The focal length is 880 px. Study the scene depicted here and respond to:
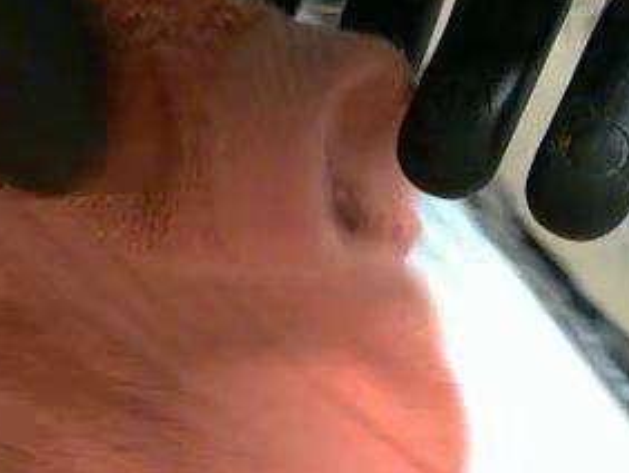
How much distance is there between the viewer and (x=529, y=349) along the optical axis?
1.422 ft

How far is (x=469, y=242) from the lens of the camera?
42.8cm

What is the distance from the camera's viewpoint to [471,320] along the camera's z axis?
1.271ft

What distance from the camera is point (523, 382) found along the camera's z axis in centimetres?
40.6

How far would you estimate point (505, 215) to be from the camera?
1.475ft
